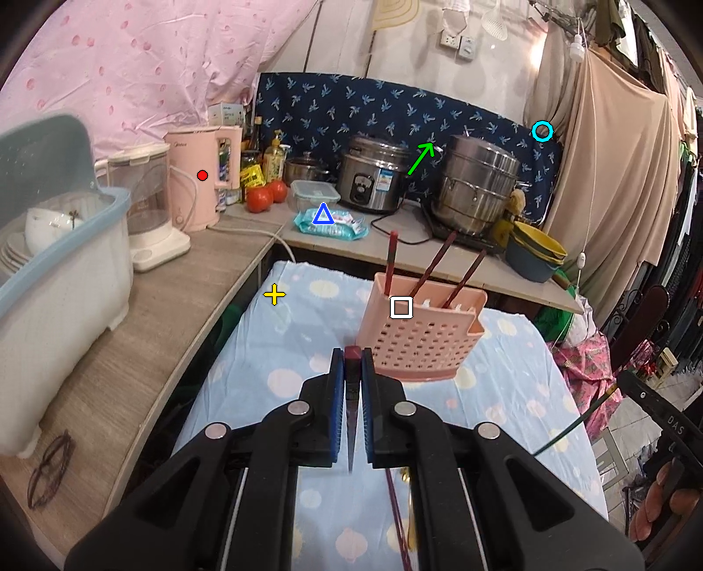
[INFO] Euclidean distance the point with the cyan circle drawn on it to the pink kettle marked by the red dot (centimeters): 139
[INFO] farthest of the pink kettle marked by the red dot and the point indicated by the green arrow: point indicated by the green arrow
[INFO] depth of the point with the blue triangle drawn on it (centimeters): 74
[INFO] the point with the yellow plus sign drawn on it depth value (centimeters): 49
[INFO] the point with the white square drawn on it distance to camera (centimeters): 32
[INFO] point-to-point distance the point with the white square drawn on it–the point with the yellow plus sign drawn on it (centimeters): 27
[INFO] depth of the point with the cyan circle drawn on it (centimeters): 89
